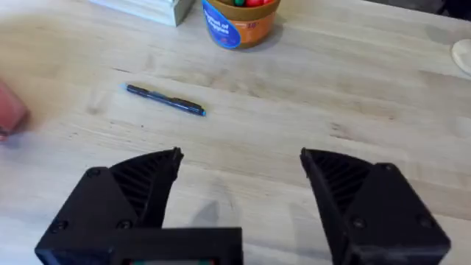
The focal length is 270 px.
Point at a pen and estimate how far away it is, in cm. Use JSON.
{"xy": [165, 99], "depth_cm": 41.7}
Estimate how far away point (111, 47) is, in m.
0.456
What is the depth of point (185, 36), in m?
0.485
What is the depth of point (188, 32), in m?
0.490
